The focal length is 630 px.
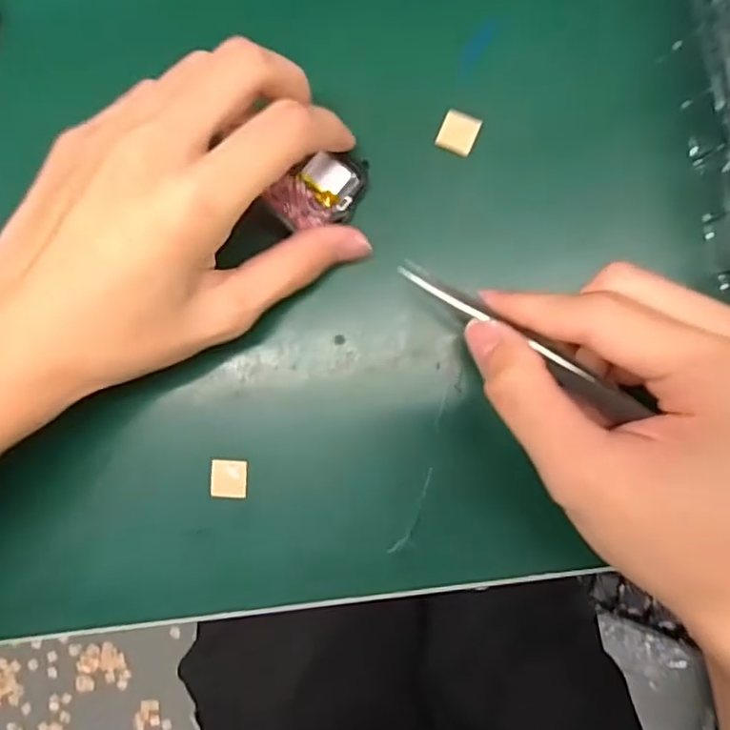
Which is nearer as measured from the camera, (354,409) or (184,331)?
(184,331)

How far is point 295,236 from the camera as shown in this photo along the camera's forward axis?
254 mm

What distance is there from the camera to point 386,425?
271mm

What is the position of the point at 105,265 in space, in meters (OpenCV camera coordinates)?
(-0.088, -0.034, 0.213)

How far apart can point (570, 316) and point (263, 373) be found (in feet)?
0.428

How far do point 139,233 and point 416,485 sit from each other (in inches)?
5.84

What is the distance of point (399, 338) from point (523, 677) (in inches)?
10.08

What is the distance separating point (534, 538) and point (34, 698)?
1.068 metres

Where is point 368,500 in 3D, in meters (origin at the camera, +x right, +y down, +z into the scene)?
(0.001, 0.058, 0.270)

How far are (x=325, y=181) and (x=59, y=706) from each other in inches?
42.37

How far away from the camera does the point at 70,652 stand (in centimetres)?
101.1

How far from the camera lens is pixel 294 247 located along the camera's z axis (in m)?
0.252

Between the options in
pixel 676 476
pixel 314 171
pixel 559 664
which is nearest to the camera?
pixel 676 476

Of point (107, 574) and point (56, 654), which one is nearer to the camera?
point (107, 574)

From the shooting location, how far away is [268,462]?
273mm

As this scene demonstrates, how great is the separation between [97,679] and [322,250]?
100.2cm

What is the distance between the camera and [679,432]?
194mm

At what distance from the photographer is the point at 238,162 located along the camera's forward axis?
0.213 meters

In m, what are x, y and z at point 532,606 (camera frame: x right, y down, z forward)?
(0.107, 0.154, 0.404)

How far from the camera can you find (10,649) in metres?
1.018

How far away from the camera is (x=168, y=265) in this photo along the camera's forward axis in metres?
0.217

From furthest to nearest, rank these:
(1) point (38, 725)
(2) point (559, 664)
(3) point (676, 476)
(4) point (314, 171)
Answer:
(1) point (38, 725)
(2) point (559, 664)
(4) point (314, 171)
(3) point (676, 476)

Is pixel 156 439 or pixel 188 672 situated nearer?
pixel 156 439
